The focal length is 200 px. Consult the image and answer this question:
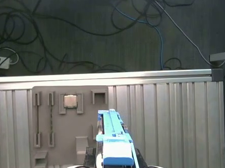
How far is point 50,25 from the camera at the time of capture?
1315 millimetres

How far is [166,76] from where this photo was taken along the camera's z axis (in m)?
0.598

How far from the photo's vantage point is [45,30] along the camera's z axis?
1.311 m

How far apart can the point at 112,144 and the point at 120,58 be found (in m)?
1.283

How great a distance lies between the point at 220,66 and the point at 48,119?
1.367 m

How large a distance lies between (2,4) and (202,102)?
1.315 meters

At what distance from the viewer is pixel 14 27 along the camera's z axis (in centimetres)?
128.0

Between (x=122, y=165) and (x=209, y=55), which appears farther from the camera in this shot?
(x=209, y=55)

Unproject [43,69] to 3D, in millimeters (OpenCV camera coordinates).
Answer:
(-458, -98, 1310)

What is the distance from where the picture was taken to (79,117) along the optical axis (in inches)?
21.75

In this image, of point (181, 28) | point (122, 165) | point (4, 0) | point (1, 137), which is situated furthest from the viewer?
point (181, 28)

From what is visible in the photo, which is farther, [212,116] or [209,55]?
[209,55]

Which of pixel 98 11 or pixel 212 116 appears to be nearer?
pixel 212 116

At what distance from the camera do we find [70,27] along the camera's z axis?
1.336 metres

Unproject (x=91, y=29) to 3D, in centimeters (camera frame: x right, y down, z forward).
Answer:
(-14.5, -37.1, 135.9)

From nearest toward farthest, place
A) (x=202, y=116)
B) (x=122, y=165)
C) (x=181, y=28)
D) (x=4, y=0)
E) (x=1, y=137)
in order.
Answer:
(x=122, y=165), (x=1, y=137), (x=202, y=116), (x=4, y=0), (x=181, y=28)

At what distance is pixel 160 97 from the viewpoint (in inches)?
23.47

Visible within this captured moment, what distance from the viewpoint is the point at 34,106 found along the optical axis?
1.748 feet

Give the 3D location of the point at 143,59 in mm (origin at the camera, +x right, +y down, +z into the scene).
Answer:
(214, -175, 1422)

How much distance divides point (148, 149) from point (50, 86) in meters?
0.331

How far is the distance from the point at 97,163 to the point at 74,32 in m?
1.303

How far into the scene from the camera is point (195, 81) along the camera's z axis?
0.612 metres

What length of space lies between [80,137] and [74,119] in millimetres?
53
